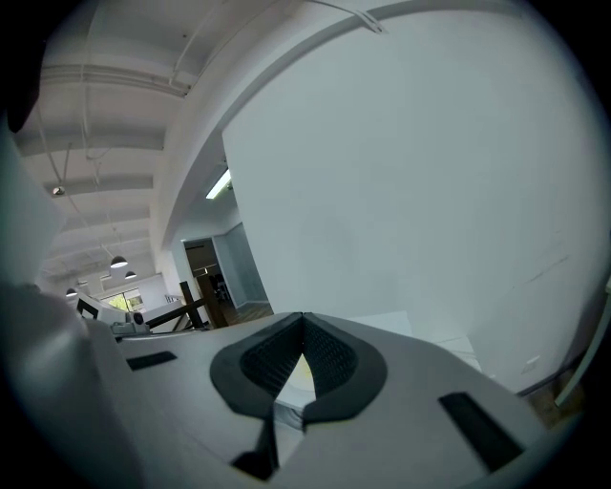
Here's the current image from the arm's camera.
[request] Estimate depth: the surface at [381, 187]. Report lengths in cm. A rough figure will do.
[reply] 39 centimetres or so.
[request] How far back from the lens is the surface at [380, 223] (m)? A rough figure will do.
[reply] I'd estimate 0.41 metres.
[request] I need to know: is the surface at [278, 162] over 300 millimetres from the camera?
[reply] yes
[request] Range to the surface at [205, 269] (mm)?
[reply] 3746 millimetres.
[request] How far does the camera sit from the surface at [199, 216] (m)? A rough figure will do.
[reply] About 3.64 metres.
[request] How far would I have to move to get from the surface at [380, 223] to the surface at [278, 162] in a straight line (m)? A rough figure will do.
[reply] It comes to 0.47 metres.
